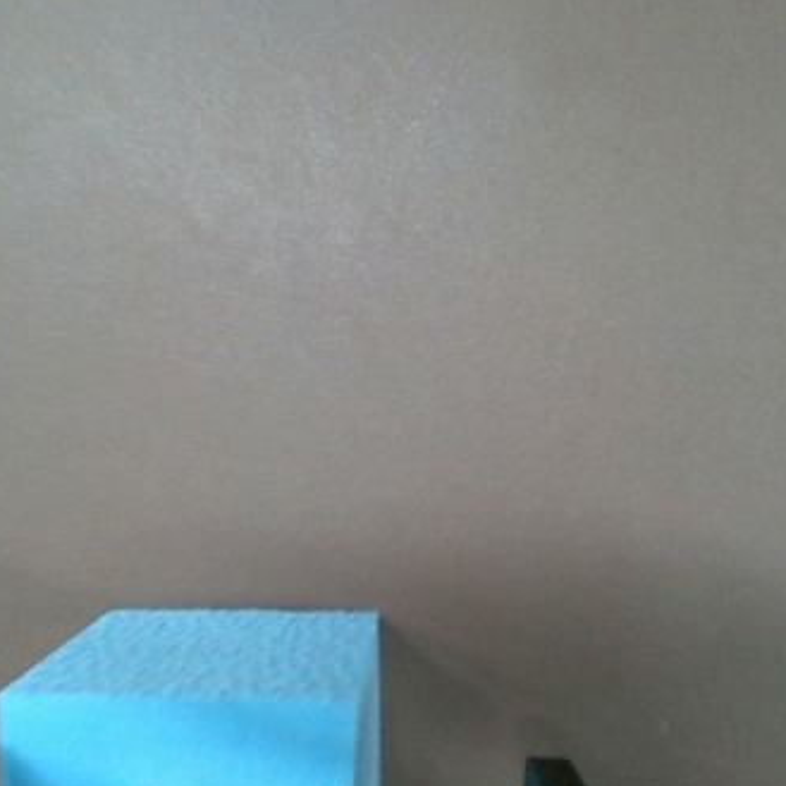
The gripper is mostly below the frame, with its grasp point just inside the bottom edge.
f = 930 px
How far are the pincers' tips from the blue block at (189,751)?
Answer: Close to 3.5 centimetres.
